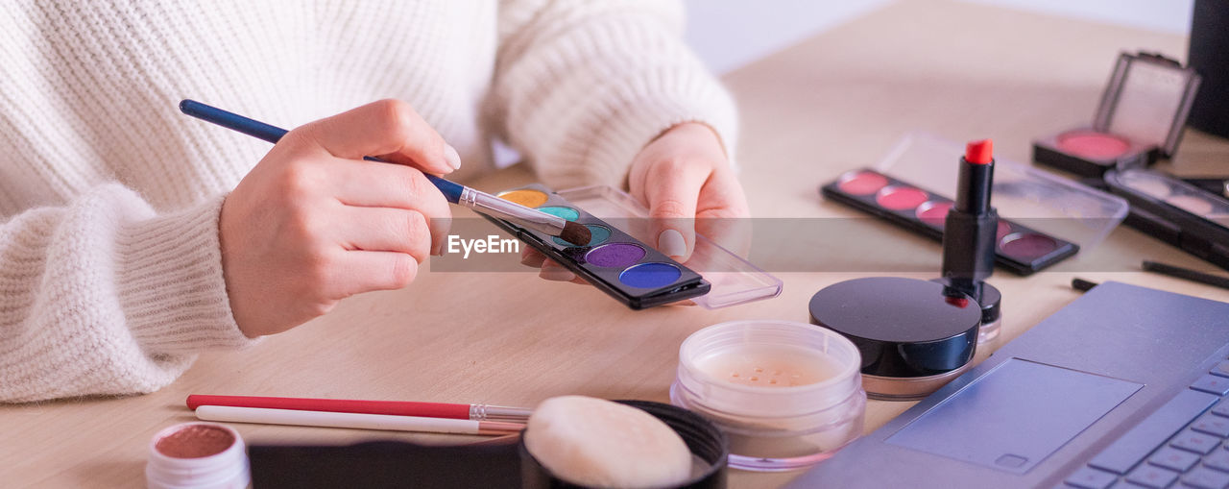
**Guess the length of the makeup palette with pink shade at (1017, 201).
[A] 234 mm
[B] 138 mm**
[B]

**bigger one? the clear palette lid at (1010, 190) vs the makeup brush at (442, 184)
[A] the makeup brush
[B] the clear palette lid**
[A]

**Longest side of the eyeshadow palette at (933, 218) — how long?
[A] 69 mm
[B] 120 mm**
[B]

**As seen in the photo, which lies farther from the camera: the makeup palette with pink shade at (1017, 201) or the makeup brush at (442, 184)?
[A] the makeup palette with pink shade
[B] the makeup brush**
[A]

